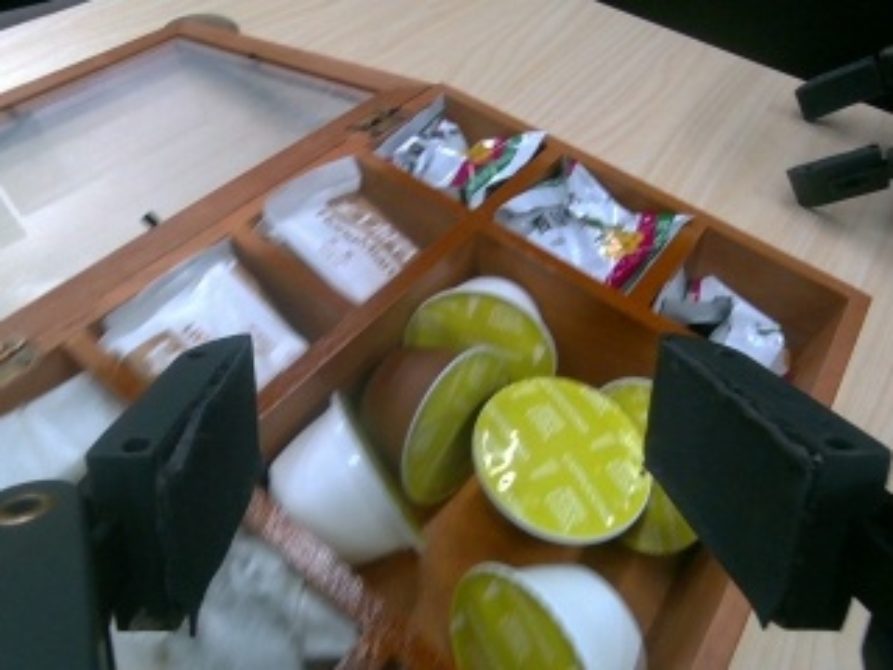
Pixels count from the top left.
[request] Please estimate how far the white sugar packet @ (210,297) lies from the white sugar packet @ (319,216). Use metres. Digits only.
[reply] 0.052
